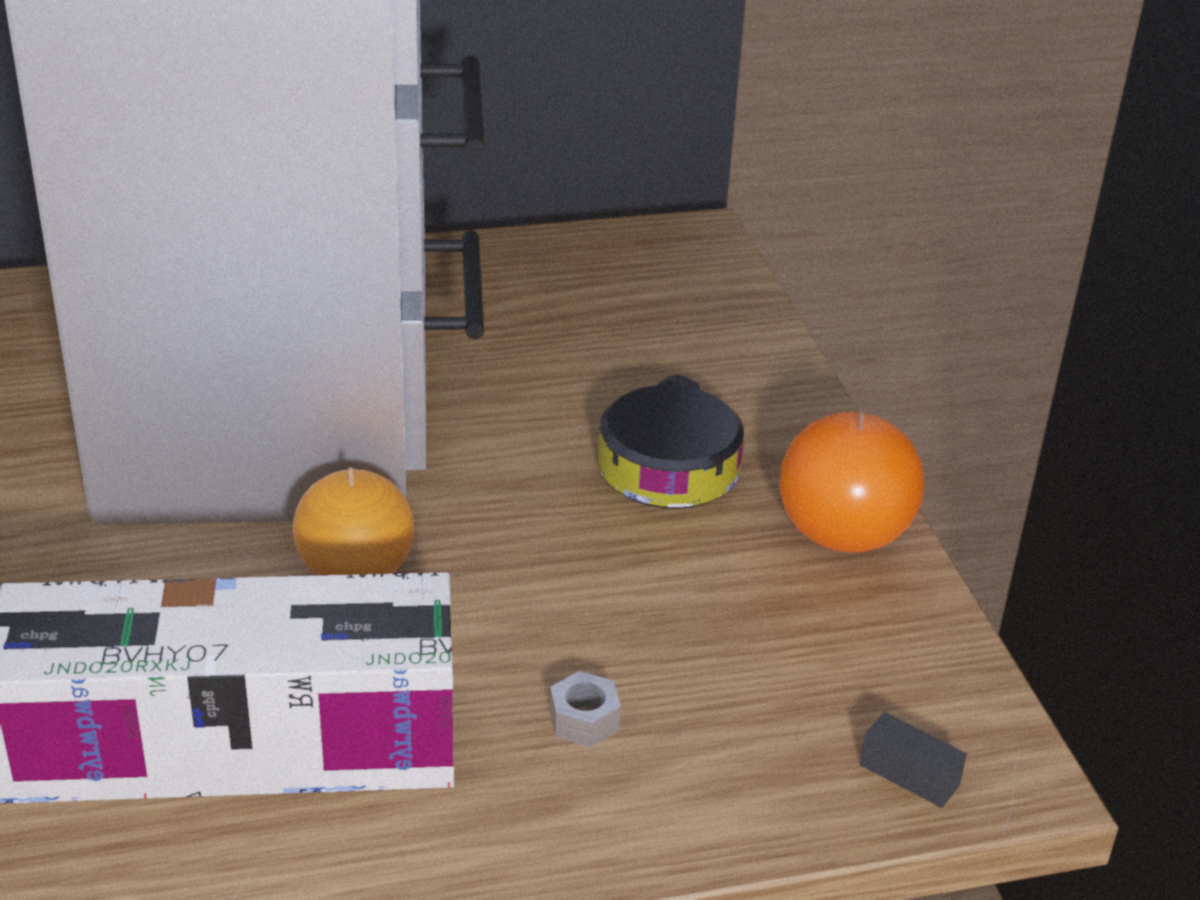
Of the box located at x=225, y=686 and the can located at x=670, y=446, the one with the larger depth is the can.
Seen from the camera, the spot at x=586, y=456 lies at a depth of 1076 mm.
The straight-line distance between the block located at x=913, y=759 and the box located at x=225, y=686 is 325 mm.
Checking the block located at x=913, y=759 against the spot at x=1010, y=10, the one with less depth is the block located at x=913, y=759.
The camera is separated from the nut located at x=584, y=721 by 872 mm.
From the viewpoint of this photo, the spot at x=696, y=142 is 1348 mm away.
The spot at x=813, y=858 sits 830 mm from the camera.
